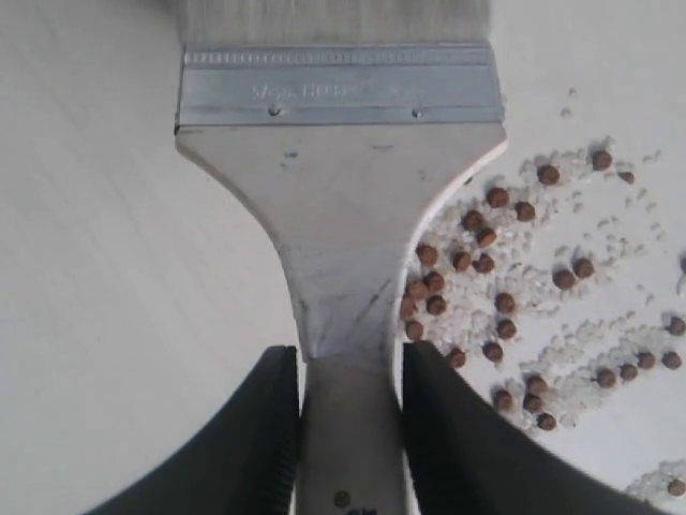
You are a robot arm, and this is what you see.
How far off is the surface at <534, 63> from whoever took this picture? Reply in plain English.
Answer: I'd say 7.6 inches.
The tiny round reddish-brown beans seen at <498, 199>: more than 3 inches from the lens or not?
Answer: Yes
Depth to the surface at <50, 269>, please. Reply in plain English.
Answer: 7.2 inches or so.
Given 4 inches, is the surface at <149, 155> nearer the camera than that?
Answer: No
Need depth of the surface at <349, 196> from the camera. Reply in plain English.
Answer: 4.4 inches or so.
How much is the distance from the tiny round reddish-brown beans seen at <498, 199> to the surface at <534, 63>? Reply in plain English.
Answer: Estimated: 2.0 inches.
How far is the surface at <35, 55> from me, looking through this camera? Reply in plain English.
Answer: 6.6 inches from the camera.
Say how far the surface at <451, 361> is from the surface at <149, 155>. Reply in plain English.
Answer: Around 5.4 inches.
